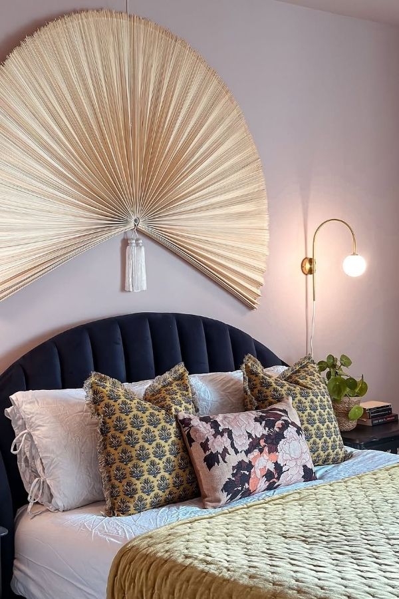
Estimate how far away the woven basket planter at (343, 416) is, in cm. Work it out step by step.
Endpoints: (346, 396), (346, 431)
True span ≈ 16.7 cm
Apparent span = 431 − 396 = 35 px
Focal length ≈ 730 px
Depth = focal length × true span ÷ apparent span = 730 × 16.7 ÷ 35 = 348.3 cm
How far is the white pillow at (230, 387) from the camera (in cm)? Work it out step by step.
Endpoints: (189, 378), (286, 368)
True span ≈ 39.0 cm
Apparent span = √((286 − 189)² + (378 − 368)²) = 98 px
Depth = focal length × true span ÷ apparent span = 730 × 39.0 ÷ 98 = 290.5 cm
